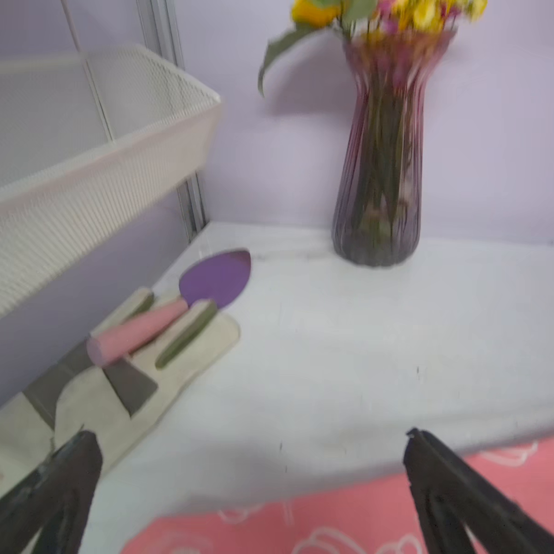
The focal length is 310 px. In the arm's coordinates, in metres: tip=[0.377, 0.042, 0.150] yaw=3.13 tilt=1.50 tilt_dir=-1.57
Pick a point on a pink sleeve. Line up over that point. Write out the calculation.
Pink sleeve: at (546, 491)
Where the gripper would land: below the picture
Offset right in the picture ≈ 0.167 m
Offset up in the picture ≈ 0.044 m
Picture right, in the arm's axes = (cos(yaw), sin(yaw)) = (cos(3.13), sin(3.13)) = (-1.000, 0.012)
Picture up, in the arm's axes = (-sin(yaw), cos(yaw)) = (-0.012, -1.000)
Move = offset right · picture right + offset up · picture up = 0.167 · (-1.000, 0.012) + 0.044 · (-0.012, -1.000) = (-0.168, -0.042) m
Target = tip + move = (0.377, 0.042) + (-0.168, -0.042) = (0.209, 0.000) m
Length of the move = √((-0.168)² + (-0.042)²) = 0.173 m
Lined up before moving (within 0.02 m)? 0.173 ≥ 0.02, so no
